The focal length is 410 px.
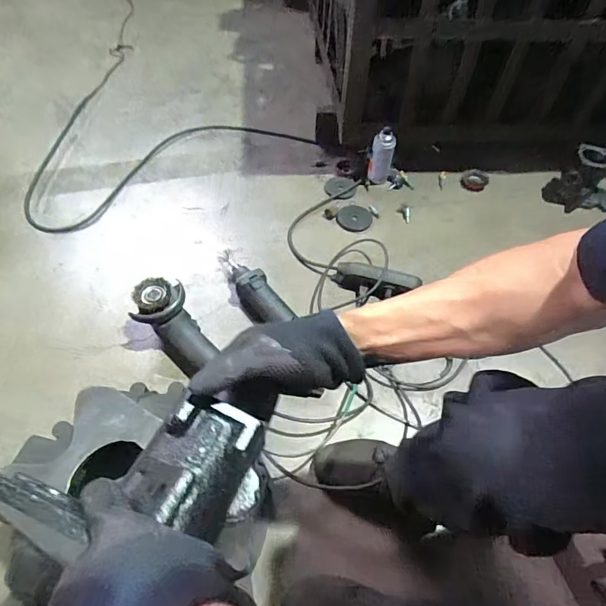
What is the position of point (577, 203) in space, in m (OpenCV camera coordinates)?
(0.770, -0.278, 1.108)

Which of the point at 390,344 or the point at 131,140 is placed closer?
the point at 390,344

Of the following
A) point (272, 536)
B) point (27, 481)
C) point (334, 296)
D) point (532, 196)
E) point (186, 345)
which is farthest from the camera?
point (532, 196)

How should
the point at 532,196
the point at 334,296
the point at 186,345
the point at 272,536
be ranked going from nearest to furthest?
1. the point at 272,536
2. the point at 186,345
3. the point at 334,296
4. the point at 532,196

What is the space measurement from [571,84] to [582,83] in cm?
2.7

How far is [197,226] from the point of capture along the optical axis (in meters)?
1.028

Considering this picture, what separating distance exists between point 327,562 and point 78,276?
0.760 meters

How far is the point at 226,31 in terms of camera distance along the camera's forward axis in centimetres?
180.3

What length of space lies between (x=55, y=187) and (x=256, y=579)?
1.029 meters

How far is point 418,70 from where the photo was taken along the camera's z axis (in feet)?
3.036

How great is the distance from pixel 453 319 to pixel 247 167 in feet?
3.151

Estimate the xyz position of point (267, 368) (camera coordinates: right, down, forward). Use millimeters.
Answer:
(-29, 54, 342)

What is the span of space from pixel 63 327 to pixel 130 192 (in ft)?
1.383

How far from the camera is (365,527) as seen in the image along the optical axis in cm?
64.6

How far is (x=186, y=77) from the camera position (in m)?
1.347

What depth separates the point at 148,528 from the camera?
0.256m

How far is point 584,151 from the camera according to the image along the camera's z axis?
1.056m

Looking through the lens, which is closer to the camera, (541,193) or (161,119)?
(541,193)

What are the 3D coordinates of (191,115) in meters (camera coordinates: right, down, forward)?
(-0.361, -0.607, 1.337)

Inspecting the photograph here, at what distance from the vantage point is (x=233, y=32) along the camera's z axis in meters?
1.782

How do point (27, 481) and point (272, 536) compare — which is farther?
point (272, 536)

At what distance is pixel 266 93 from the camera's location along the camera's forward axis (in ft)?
4.595

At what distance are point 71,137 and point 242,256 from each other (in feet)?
2.296
